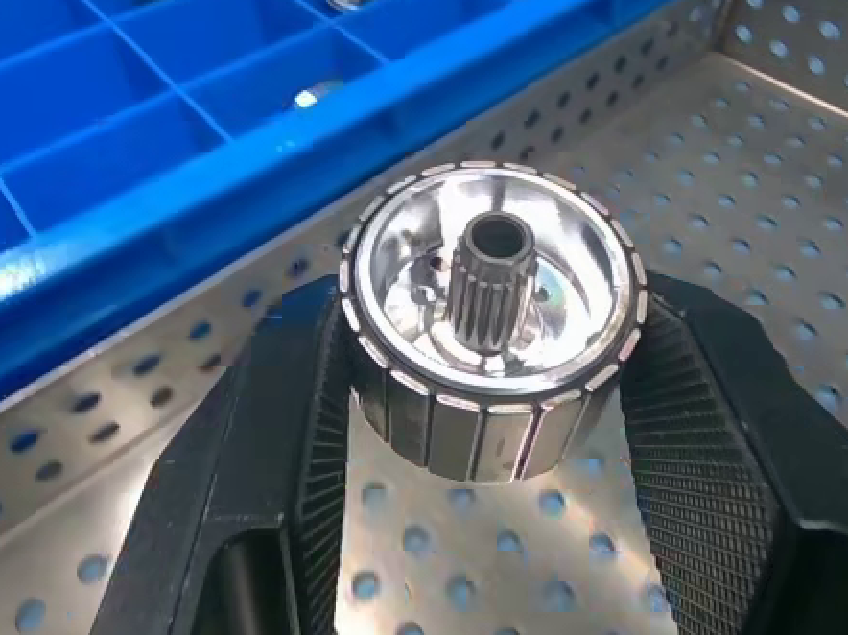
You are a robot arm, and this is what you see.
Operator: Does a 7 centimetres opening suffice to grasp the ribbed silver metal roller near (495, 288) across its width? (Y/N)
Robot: Y
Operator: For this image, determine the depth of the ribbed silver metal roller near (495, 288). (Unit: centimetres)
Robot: 8 centimetres
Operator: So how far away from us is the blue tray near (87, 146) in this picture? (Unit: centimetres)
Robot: 23 centimetres
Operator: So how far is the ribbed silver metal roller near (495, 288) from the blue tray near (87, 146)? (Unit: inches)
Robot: 7 inches
